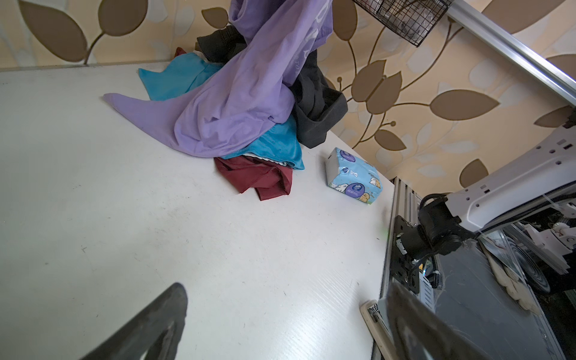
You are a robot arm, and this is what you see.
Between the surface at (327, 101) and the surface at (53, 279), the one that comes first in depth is the surface at (53, 279).
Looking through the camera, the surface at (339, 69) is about 27.6 inches away.
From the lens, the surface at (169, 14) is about 19.0 inches away.
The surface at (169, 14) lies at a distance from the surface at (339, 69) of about 20.3 inches.
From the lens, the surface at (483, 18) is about 18.6 inches away.
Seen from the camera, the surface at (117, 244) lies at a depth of 9.9 inches.
